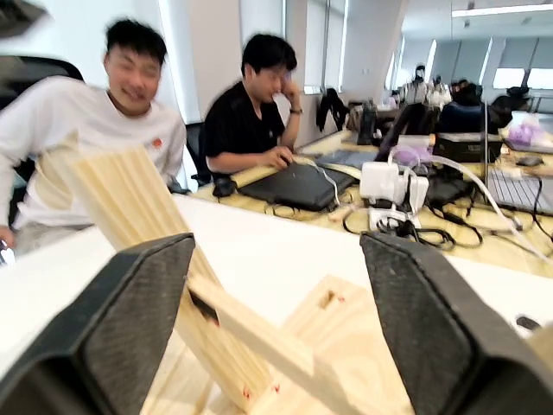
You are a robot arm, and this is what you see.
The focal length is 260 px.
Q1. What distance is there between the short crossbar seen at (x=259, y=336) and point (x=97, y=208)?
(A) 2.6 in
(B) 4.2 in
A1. (B)

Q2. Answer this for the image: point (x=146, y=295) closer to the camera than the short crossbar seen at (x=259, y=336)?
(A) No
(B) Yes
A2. (B)

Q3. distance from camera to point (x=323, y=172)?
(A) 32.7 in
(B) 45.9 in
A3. (A)

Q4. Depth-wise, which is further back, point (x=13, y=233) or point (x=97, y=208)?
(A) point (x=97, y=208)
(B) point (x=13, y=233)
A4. (B)

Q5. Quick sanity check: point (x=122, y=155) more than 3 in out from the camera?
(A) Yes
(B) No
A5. (A)

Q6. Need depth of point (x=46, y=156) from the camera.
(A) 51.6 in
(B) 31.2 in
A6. (B)

